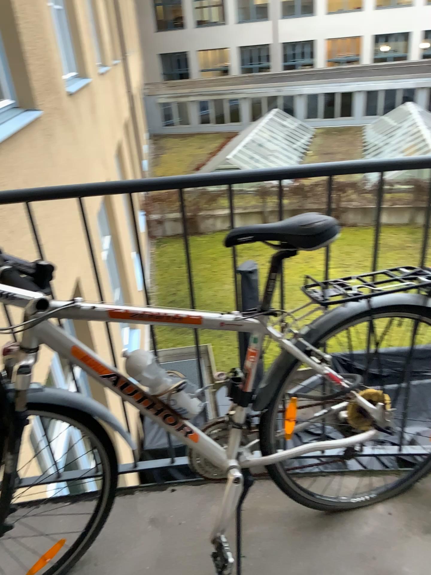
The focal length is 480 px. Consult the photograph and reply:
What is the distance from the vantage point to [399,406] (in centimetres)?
130

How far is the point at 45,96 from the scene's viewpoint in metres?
3.39

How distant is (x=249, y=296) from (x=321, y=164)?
39cm

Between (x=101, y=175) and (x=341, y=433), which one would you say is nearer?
(x=341, y=433)

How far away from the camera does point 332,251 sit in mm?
1396

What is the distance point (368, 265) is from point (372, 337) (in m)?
0.21

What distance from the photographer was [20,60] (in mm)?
3227

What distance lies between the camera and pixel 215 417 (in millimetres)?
1237

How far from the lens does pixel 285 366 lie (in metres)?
1.24

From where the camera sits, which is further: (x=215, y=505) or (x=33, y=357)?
(x=215, y=505)

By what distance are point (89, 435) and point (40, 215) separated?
183 cm

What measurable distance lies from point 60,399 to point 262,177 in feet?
2.40

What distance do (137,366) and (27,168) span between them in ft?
6.63

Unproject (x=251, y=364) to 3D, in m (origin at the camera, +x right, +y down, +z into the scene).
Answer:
(0.10, 0.22, 1.24)

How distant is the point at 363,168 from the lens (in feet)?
4.04

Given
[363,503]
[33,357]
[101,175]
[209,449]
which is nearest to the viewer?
[33,357]

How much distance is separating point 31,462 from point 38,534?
1.40ft

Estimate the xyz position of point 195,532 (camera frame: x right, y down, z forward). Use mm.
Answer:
(-57, 751, 1426)

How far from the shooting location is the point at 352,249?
1427mm

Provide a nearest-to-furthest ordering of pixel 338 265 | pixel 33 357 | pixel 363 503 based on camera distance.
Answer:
pixel 33 357
pixel 338 265
pixel 363 503

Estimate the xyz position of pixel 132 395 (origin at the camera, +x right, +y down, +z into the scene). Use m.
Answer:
(-0.20, 0.28, 1.17)

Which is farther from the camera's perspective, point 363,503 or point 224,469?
point 363,503

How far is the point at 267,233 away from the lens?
1111 millimetres
